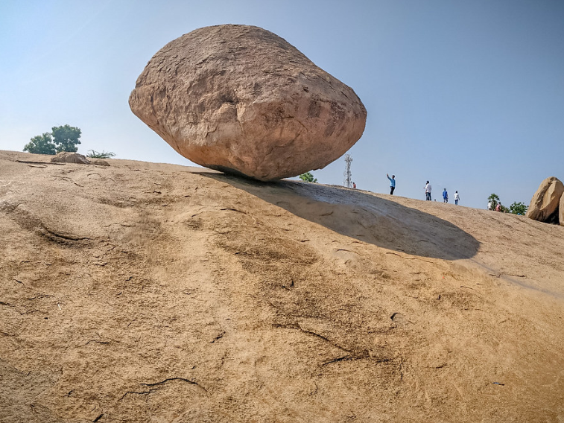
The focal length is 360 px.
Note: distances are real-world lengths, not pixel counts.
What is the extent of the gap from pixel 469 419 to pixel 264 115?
4329mm

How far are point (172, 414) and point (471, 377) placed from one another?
2.45 meters

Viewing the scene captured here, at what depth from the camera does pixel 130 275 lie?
11.4 feet

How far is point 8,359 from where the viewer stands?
2420 mm

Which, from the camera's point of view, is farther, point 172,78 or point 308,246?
point 172,78

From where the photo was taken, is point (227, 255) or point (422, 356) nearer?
point (422, 356)

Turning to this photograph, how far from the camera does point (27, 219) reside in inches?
154

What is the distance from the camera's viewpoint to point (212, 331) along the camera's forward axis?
300cm

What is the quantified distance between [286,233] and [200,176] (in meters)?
2.15

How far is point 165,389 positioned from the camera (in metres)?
2.43

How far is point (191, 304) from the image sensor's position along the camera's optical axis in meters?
3.26

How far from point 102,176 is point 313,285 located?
3619 mm

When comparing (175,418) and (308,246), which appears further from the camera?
(308,246)

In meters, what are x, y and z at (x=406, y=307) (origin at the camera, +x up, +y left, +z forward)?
(-1.05, -1.35, 3.85)

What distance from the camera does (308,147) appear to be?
581 centimetres

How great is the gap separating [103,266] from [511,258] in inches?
247

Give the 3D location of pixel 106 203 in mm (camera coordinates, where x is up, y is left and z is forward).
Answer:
(100, 2237, 4636)

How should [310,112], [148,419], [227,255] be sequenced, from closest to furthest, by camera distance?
[148,419] < [227,255] < [310,112]

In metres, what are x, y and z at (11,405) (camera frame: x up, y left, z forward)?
(-1.14, 1.58, 2.15)

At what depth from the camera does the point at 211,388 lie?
2.50 meters

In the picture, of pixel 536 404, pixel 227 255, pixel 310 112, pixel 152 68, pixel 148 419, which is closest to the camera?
pixel 148 419

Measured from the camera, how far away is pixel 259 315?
3253 millimetres

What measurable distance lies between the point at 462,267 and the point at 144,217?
445 cm
